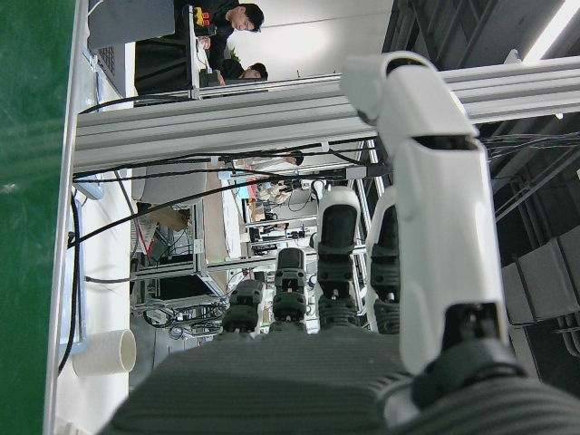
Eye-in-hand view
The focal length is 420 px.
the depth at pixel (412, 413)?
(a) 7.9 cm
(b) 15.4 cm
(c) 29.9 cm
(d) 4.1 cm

(a)

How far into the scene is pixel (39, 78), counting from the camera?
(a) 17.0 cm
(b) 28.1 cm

(b)

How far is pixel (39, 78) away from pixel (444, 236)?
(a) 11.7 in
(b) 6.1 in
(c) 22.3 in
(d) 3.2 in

(a)

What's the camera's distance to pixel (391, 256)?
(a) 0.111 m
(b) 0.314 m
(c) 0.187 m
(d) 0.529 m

(c)

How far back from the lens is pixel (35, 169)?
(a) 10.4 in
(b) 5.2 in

(a)

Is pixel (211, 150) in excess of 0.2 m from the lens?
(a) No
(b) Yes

(b)

